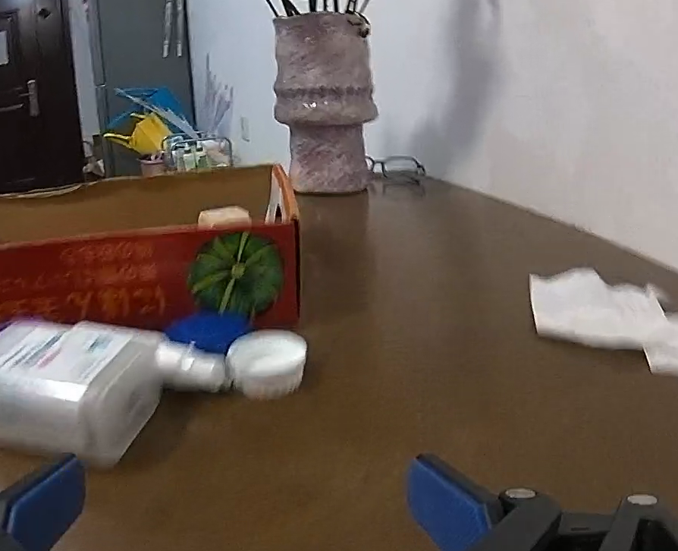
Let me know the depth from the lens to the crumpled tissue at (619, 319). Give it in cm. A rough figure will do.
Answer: 35
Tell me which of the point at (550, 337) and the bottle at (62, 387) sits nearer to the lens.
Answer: bottle at (62, 387)
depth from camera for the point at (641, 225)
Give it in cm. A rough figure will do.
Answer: 51
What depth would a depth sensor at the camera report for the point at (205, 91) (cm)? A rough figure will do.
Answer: 263
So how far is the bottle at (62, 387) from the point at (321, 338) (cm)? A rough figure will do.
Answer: 17
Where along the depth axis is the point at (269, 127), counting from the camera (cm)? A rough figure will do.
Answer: 176
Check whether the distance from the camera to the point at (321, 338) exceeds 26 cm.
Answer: Yep
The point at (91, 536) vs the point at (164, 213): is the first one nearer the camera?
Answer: Yep
